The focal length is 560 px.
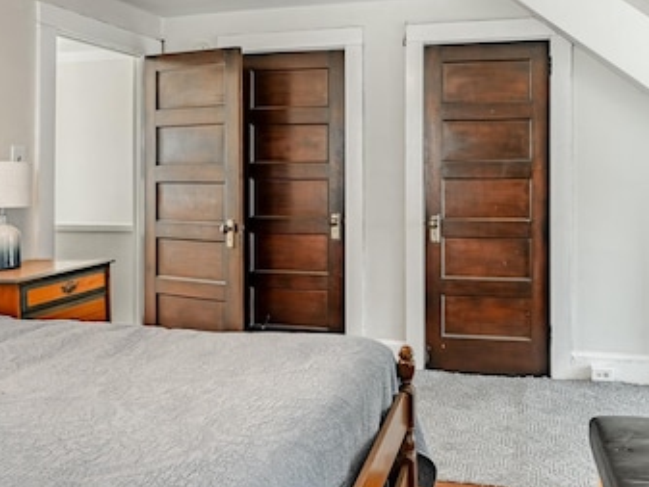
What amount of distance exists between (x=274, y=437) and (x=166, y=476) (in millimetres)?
219

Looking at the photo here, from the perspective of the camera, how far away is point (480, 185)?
11.5 feet

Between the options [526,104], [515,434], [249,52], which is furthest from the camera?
[249,52]

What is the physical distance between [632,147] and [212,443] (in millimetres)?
3014

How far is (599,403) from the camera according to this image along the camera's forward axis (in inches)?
120

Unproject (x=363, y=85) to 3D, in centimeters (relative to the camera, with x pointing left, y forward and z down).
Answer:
(-27, 374, -107)

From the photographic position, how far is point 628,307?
3.27m

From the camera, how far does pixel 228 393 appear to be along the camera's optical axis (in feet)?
4.85

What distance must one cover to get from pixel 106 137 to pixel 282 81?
4.77 ft

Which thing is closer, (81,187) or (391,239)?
(391,239)

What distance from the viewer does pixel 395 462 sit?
1.87 m

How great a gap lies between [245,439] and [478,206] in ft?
8.75

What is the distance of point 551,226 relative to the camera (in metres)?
3.37

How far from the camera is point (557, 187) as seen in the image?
3.32m

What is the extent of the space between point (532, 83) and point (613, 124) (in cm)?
56

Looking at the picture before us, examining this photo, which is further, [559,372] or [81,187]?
[81,187]

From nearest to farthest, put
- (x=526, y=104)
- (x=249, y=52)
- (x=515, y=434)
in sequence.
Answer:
(x=515, y=434), (x=526, y=104), (x=249, y=52)

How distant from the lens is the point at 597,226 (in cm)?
329

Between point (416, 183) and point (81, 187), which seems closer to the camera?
point (416, 183)

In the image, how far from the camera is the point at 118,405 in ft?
4.72

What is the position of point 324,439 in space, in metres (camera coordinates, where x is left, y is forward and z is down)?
(-0.01, 1.34, 0.43)

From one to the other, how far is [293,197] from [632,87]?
2.36 m

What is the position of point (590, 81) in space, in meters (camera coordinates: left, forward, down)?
(-1.65, 3.20, -1.00)
